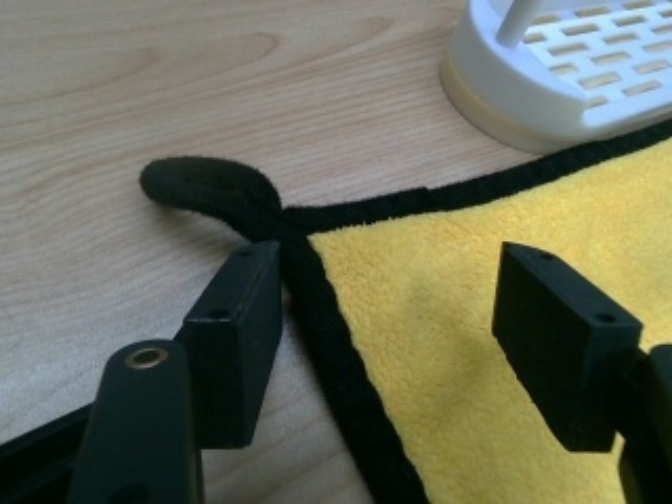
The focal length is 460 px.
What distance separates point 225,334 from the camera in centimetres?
6.7

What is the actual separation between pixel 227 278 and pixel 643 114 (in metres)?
0.16

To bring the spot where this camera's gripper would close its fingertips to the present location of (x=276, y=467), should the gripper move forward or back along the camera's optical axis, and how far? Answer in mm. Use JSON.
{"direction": "back", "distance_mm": 19}

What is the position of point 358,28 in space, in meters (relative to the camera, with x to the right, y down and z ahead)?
(0.009, -0.088, 0.178)

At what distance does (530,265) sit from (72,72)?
0.14 meters

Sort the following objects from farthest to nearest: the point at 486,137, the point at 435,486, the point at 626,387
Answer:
1. the point at 486,137
2. the point at 435,486
3. the point at 626,387

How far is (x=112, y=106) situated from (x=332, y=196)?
71mm

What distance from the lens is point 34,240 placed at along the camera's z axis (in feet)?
0.36

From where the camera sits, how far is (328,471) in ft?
0.31

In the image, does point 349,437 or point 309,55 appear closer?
point 349,437

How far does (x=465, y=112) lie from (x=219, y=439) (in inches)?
5.26

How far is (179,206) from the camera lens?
0.12m

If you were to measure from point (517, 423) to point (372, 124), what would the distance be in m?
0.10

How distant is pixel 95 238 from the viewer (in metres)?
0.11

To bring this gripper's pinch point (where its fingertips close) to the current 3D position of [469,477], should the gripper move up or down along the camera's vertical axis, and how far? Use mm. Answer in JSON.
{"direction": "down", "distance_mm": 41}

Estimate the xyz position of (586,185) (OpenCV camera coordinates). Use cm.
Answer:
(8.2, -2.2, 14.7)

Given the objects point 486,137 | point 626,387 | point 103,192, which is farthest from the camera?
point 486,137

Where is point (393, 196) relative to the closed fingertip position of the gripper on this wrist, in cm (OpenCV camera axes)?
(0.5, -2.4, 2.1)

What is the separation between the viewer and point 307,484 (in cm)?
9.4

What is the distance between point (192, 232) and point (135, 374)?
62 millimetres

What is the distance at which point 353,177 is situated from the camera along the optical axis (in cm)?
13.8

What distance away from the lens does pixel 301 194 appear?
131mm

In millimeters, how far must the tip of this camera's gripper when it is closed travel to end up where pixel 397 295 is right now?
6

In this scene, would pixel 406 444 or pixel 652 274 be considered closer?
pixel 406 444

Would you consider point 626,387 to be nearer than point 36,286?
Yes

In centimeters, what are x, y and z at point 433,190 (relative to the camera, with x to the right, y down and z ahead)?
(3.0, -1.9, 13.8)

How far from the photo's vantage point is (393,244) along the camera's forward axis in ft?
0.40
